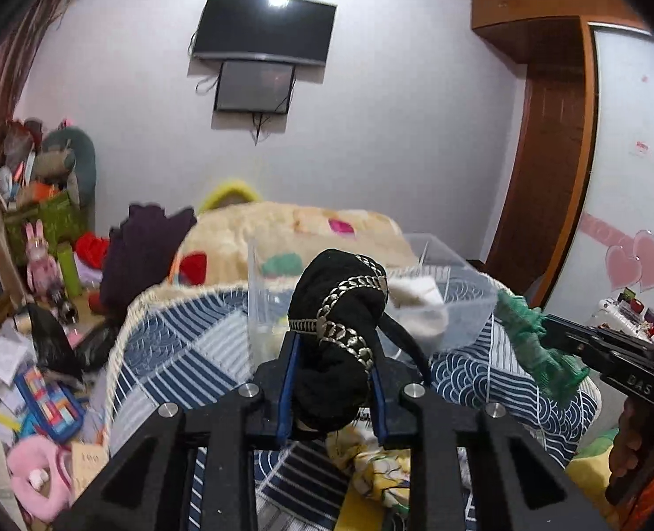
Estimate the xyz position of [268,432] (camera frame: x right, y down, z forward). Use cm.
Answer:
(-1.7, 4.7, 6.5)

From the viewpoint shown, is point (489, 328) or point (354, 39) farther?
point (354, 39)

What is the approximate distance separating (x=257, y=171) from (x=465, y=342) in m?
1.440

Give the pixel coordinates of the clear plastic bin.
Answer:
(465,321)

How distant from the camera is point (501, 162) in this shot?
6.232 ft

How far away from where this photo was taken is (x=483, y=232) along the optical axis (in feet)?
7.203

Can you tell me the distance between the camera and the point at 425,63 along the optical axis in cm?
135.2

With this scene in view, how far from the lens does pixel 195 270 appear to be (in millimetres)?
585

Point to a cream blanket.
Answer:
(288, 237)

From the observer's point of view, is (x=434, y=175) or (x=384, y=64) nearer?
(x=384, y=64)

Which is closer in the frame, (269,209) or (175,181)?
(269,209)

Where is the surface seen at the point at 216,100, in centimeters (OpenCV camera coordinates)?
(-57.2, -85.3, 112.5)

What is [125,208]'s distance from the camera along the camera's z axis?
126.5 centimetres

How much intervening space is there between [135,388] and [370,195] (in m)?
1.698

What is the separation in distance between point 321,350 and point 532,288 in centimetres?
199.9

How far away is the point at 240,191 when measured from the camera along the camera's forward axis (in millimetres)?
1447

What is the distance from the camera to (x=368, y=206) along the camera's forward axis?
1.752m

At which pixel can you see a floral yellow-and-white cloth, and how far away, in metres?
(377,467), 0.118 metres

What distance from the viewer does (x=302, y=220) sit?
80.6cm

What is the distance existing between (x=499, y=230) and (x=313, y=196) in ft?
5.587
